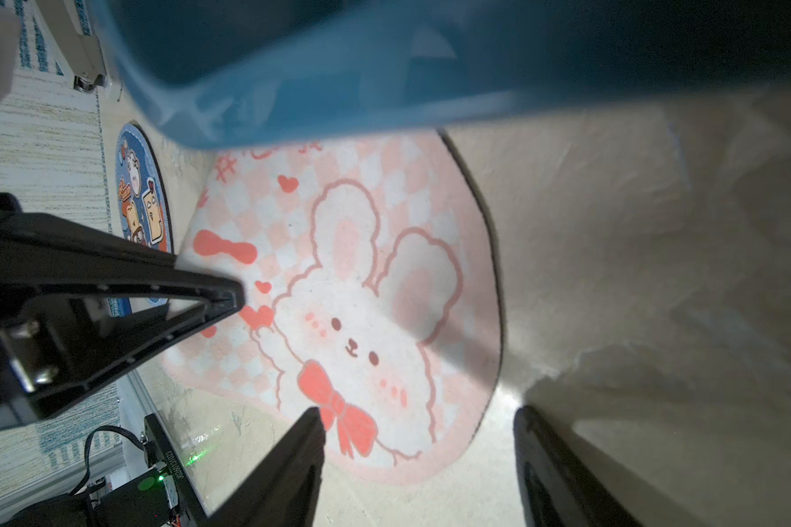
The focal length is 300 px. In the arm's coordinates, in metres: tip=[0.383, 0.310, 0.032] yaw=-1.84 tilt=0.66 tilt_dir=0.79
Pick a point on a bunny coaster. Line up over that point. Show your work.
Bunny coaster: at (346, 229)
Going straight down, the gripper lands at: (452, 396)
Offset right in the image ~ -0.050 m
Offset up in the image ~ 0.057 m
Image right, in the arm's axes = (cos(yaw), sin(yaw)) = (cos(-1.84), sin(-1.84)) = (-0.266, -0.964)
Image up, in the arm's axes = (-sin(yaw), cos(yaw)) = (0.964, -0.266)
Move = offset right * image right + offset up * image up = -0.050 * (-0.266, -0.964) + 0.057 * (0.964, -0.266) = (0.068, 0.033) m
Goal = tip + move = (0.383, 0.310) + (0.068, 0.033) = (0.451, 0.343) m
Length of the move = sqrt(0.068**2 + 0.033**2) = 0.076 m
Lined up before the move (within 0.02 m)? 0.076 >= 0.02, so no
